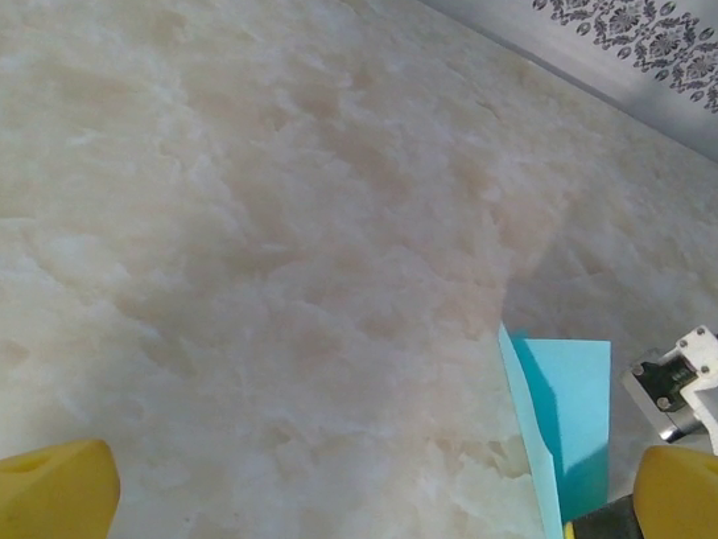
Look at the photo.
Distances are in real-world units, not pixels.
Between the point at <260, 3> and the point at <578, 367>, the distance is 352mm.
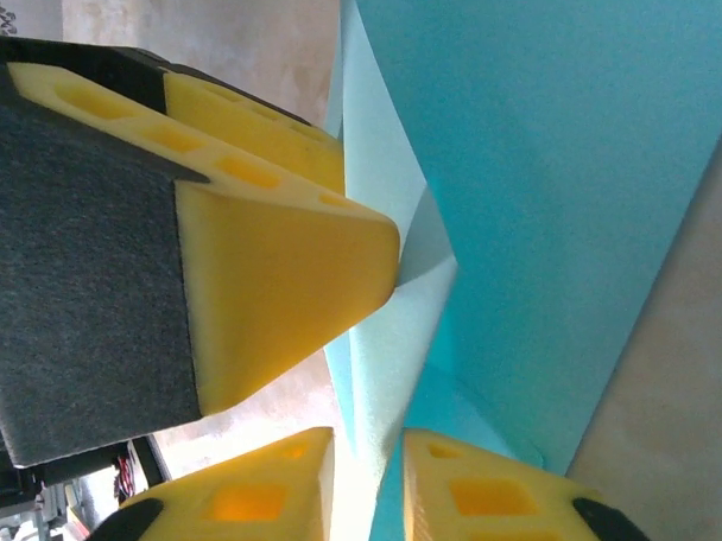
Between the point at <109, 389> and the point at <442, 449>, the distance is 54mm.
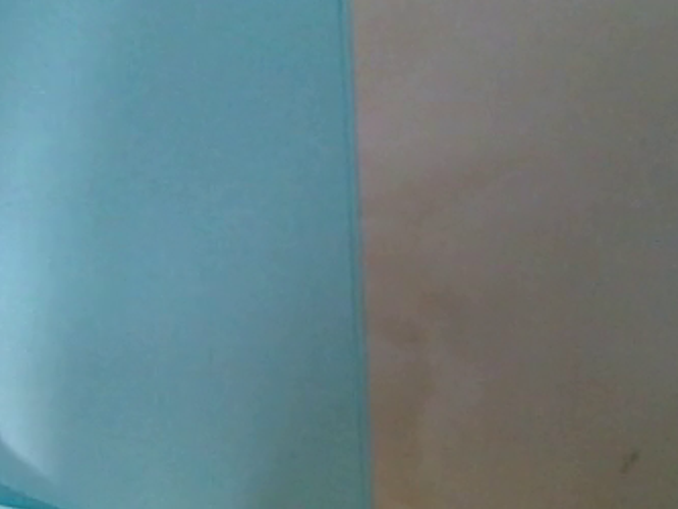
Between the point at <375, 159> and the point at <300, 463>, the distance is 31mm.
